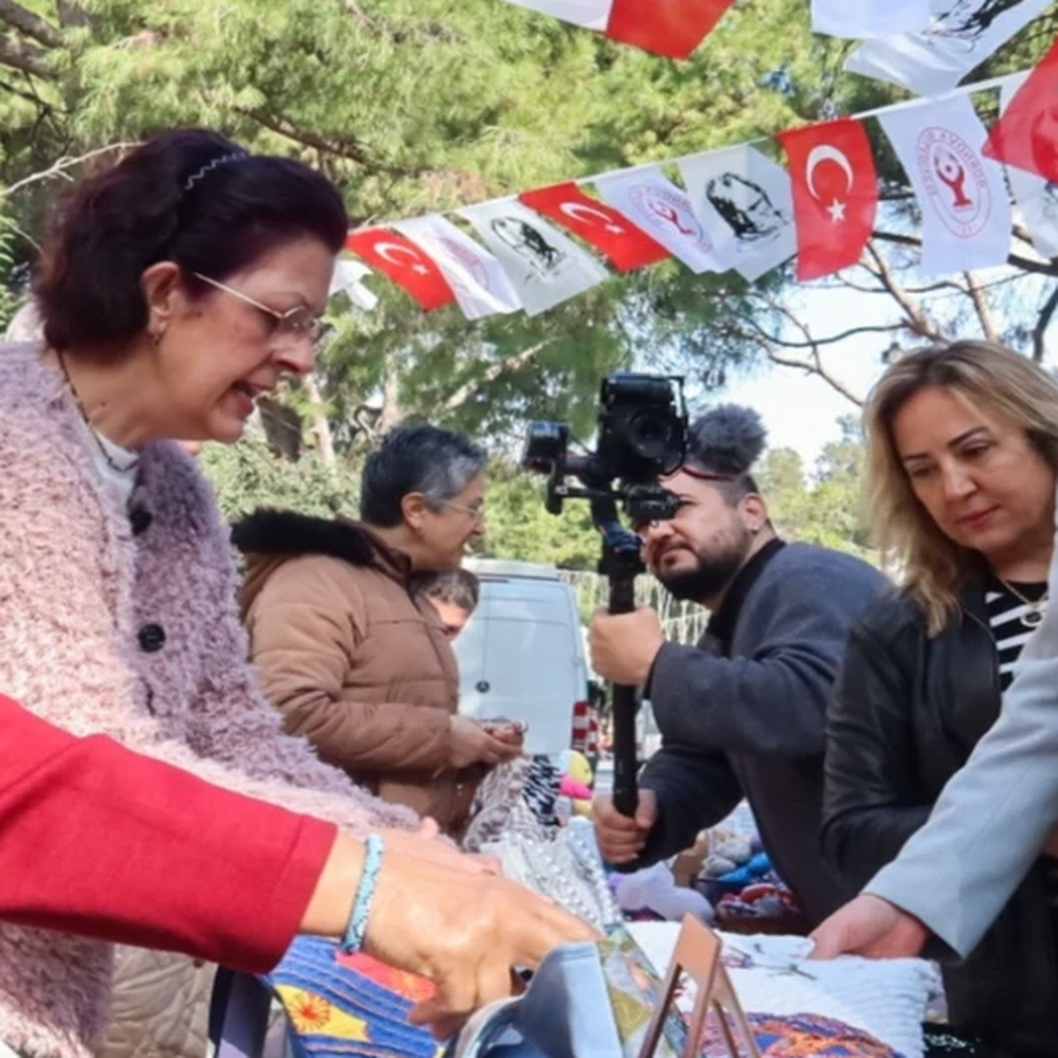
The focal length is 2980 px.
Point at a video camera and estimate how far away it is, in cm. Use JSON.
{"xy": [609, 480], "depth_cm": 418.8}
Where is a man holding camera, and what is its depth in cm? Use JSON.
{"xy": [734, 670], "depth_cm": 409.0}
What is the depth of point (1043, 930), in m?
3.144
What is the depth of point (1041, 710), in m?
3.062
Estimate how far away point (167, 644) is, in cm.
302.3
